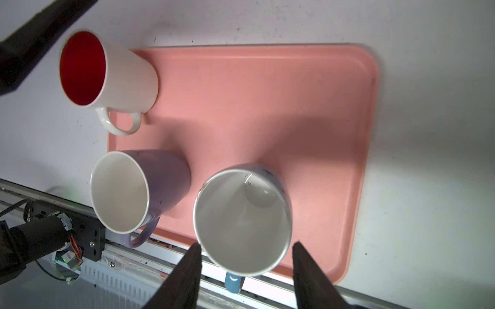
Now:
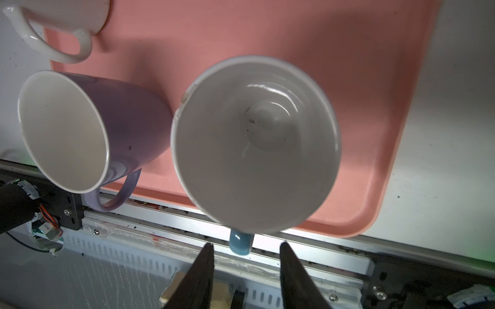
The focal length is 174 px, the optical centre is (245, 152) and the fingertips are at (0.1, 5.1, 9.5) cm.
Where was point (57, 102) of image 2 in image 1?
[115, 166]
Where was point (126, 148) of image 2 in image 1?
[158, 202]
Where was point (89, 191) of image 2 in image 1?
[127, 232]
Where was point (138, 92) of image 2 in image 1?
[168, 158]
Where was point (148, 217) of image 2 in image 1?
[159, 254]
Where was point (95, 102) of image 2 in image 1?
[144, 173]
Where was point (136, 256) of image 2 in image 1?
[142, 291]
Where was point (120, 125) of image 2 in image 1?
[155, 184]
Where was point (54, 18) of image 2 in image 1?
[122, 109]
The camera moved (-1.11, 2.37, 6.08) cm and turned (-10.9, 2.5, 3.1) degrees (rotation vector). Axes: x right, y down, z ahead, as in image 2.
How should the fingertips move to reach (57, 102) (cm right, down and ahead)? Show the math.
Match in image 1: (115, 166)
Lens distortion: small
Without the rotation = (115, 166) rotated by (10.9, -2.5, -3.1) degrees = (103, 140)
Parallax in x = 103 - 57 = 46 px
Pixels from centre = 103 - 245 = -142 px
Depth = (focal length * move right - pixels from centre * move ahead) / parallax = (174 * (-1.11) - (-142) * 6.08) / 46 = (-193.14 - (-863.36)) / 46 = 670.22 / 46 = 14.6 cm
Right of the camera ~ -15.9 cm
Down from the camera ~ -3.9 cm
From the fingertips = (right, down, depth) - fingertips = (-15.9, -3.9, 14.6) - (0.1, 5.1, 9.5) = (-16.0, -9.0, 5.1) cm
Would closing now pinch that exact spot? no
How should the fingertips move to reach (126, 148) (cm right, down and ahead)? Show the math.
Match in image 1: (158, 202)
Lens distortion: small
Without the rotation = (158, 202) rotated by (10.9, -2.5, -3.1) degrees = (154, 173)
Parallax in x = 154 - 126 = 28 px
Pixels from centre = 154 - 245 = -91 px
Depth = (focal length * move right - pixels from centre * move ahead) / parallax = (174 * (-1.11) - (-91) * 6.08) / 28 = (-193.14 - (-553.28)) / 28 = 360.14 / 28 = 12.9 cm
Right of the camera = (x - centre x) * depth / focal length = (126 - 245) * 12.9 / 174 = -8.8 cm
Down from the camera = (y - centre y) * depth / focal length = (148 - 152) * 12.9 / 174 = -0.3 cm
From the fingertips = (right, down, depth) - fingertips = (-8.8, -0.3, 12.9) - (0.1, 5.1, 9.5) = (-8.9, -5.4, 3.4) cm
Would closing now pinch that exact spot? no
